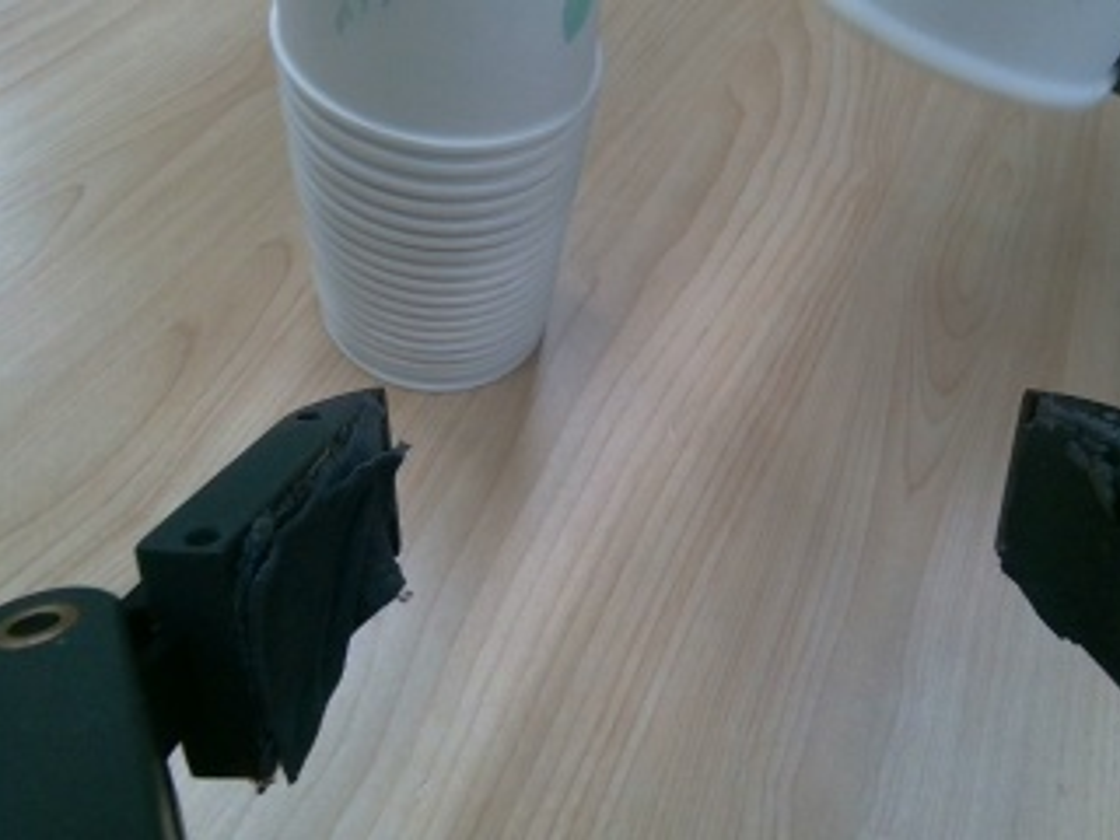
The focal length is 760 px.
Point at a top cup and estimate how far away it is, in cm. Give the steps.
Position in the image: (470, 71)
Endpoints: (285, 71), (593, 71)
Apparent size = 593 − 285 = 308 px
Physical size ≈ 6.4 cm
Distance = focal length × physical size / apparent size = 760 × 6.4 / 308 = 15.8 cm
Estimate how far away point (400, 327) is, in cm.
20.7
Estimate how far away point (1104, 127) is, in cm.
40.0
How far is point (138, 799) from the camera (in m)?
0.047
